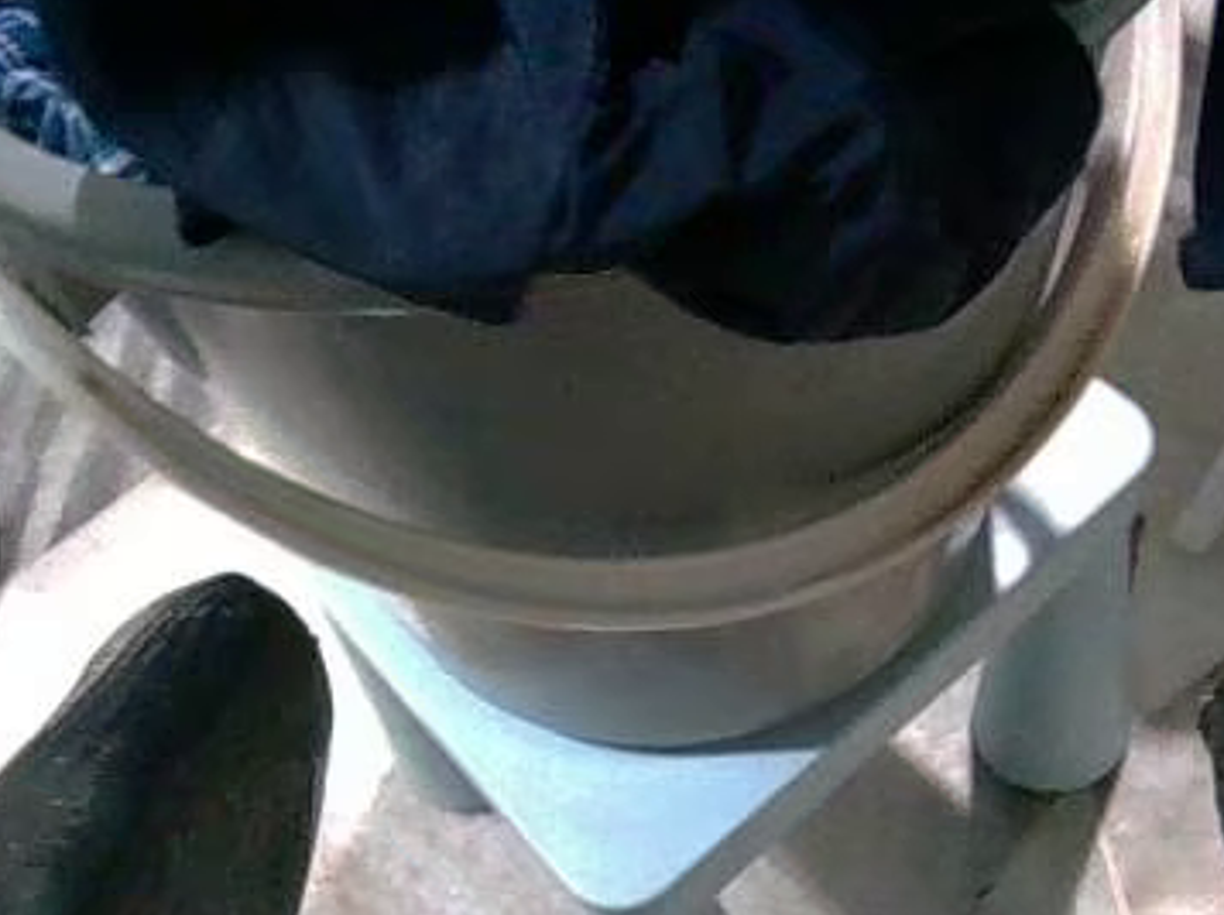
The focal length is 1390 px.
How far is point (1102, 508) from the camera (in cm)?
54.4
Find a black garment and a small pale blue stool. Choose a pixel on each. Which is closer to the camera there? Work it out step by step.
Black garment: at (776, 83), depth ~ 19.0 cm
Small pale blue stool: at (646, 831), depth ~ 52.0 cm
Compare the depths: 19.0 < 52.0
Answer: black garment
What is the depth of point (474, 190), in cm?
19.6
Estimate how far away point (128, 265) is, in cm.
24.6
